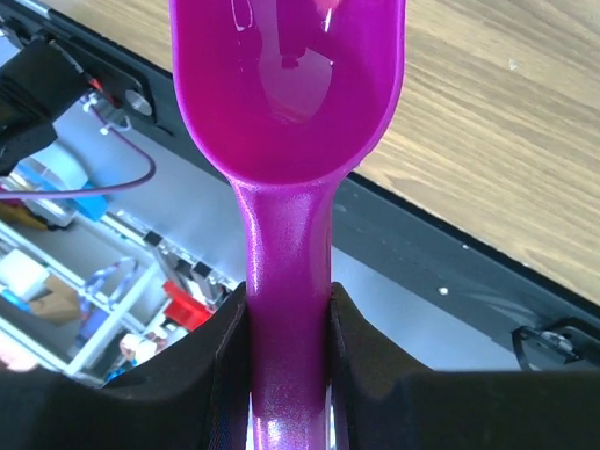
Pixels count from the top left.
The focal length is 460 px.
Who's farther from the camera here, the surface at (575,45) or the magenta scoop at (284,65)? The surface at (575,45)
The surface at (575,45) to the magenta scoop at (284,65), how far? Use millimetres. 140 millimetres
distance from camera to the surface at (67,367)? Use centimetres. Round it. 198 centimetres
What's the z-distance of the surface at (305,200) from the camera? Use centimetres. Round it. 11 centimetres
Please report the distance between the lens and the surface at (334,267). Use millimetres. 522 millimetres
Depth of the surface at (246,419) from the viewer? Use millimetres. 114 millimetres
